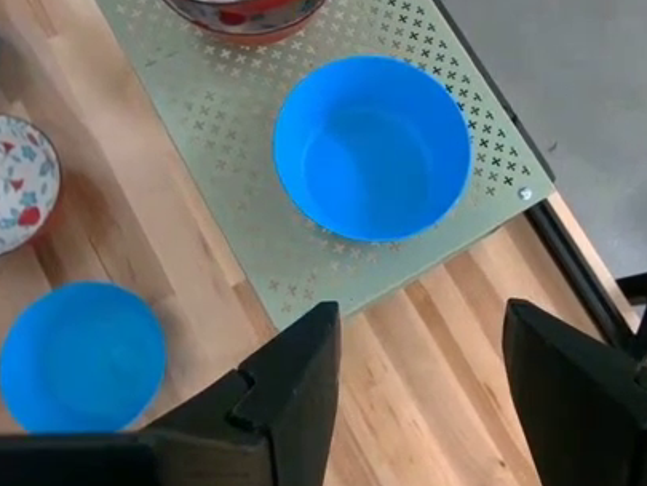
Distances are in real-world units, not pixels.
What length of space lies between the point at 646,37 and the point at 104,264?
1.742 m

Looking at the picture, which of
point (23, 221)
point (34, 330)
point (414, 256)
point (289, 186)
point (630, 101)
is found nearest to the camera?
point (289, 186)

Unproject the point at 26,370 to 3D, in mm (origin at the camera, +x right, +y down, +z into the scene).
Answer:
(-231, 99, 430)

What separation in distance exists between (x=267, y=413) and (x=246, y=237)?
28.4 cm

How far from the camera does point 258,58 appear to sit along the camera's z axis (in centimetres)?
37.0

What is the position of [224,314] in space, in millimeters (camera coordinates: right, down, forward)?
(-86, 62, 468)

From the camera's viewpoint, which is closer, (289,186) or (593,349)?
(593,349)

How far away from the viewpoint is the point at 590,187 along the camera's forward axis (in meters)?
1.411

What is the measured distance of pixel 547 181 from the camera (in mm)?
356

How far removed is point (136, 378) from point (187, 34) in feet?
0.904

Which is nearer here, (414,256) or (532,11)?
(414,256)

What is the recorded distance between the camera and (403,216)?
13.40 inches

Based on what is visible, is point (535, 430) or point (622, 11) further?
point (622, 11)

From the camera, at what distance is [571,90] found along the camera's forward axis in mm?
1475

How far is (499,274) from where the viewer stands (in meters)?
0.479

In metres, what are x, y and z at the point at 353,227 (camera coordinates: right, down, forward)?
(0.021, -0.010, 0.334)

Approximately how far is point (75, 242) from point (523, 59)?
4.645 feet

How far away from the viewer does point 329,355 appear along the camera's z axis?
89 mm

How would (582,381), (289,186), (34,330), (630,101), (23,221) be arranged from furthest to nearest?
(630,101)
(23,221)
(34,330)
(289,186)
(582,381)

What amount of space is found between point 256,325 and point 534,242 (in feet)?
0.900

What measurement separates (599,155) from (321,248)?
4.538 feet

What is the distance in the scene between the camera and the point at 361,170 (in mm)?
351

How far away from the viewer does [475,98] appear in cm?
36.8
